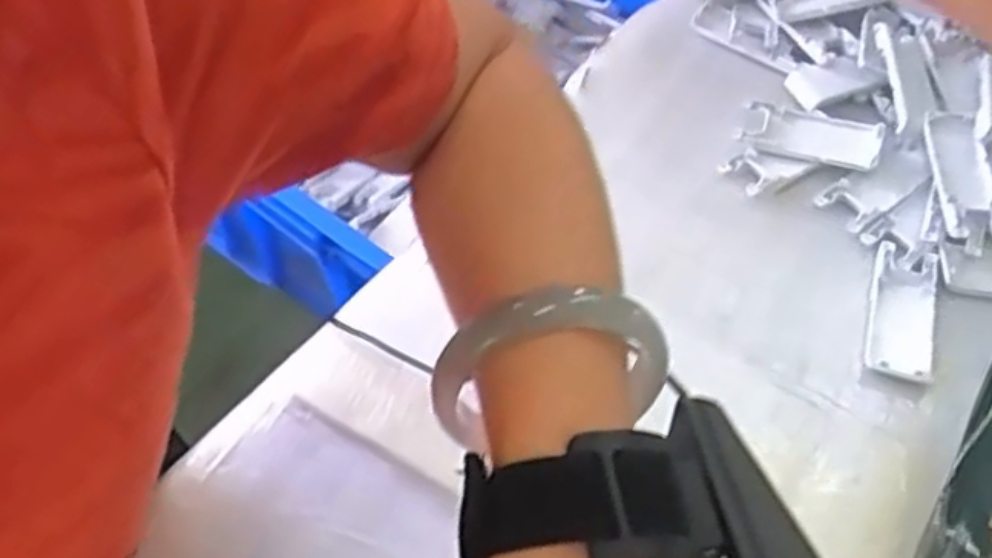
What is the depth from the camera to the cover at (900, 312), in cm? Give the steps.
Edge pixels: (894, 242), (882, 375)
Physical span across the view ≈ 8.8 cm
Span in pixels = √((894 - 882)² + (375 - 242)²) = 134 px
Focal length ≈ 880 px
Distance = focal length · physical span / span in pixels = 880 · 8.8 / 134 = 57.8 cm
